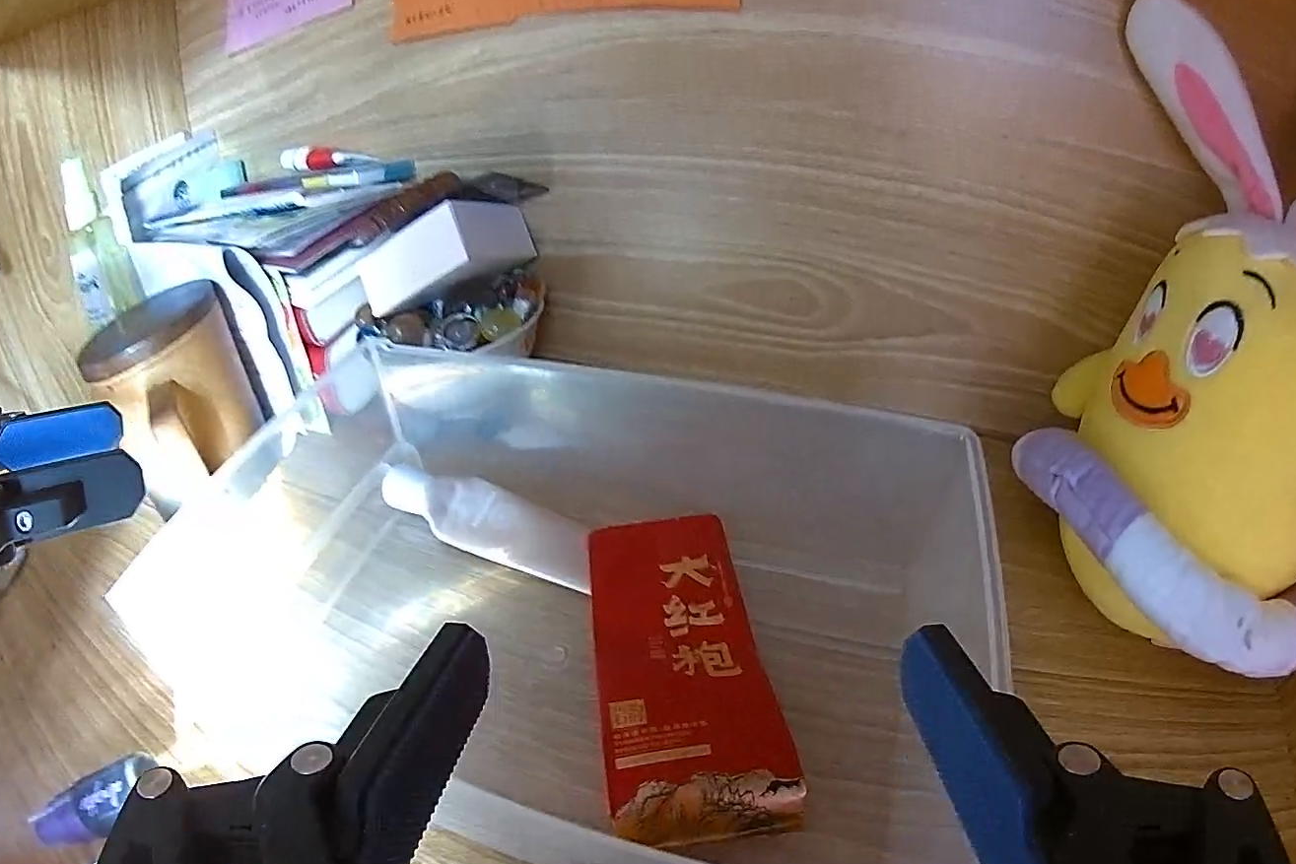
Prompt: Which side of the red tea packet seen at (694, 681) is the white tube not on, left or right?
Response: right

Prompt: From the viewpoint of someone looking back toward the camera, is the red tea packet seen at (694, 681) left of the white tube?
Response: yes

